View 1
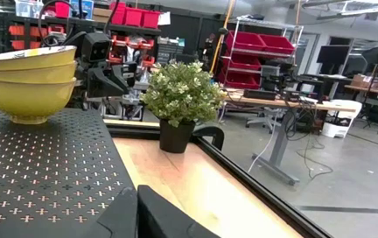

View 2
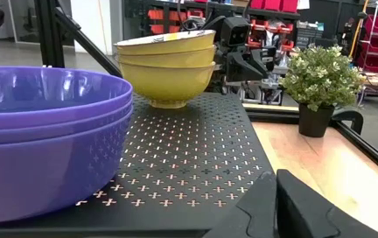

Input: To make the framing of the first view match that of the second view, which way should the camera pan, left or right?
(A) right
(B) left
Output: B
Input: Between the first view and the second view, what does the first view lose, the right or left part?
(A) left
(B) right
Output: A
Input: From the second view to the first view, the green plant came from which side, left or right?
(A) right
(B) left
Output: A
